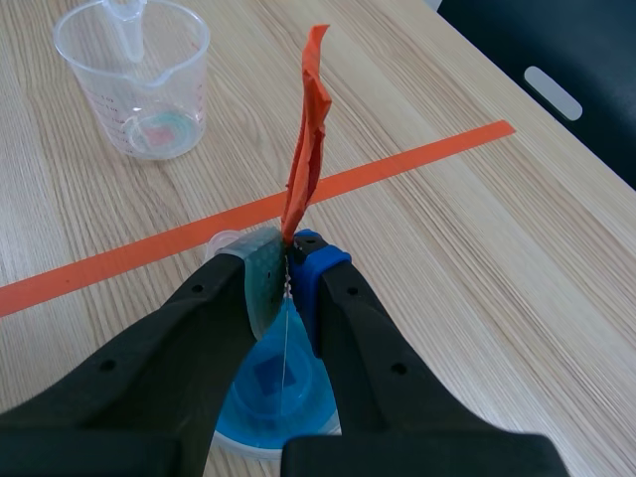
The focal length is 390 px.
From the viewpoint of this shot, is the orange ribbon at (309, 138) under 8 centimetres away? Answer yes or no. No.
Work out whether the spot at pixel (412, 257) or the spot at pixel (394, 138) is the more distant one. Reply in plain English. Depth comparison of the spot at pixel (412, 257) and the spot at pixel (394, 138): the farther is the spot at pixel (394, 138).
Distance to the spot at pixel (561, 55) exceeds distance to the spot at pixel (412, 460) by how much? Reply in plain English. Depth-wise, the spot at pixel (561, 55) exceeds the spot at pixel (412, 460) by 48.8 centimetres.
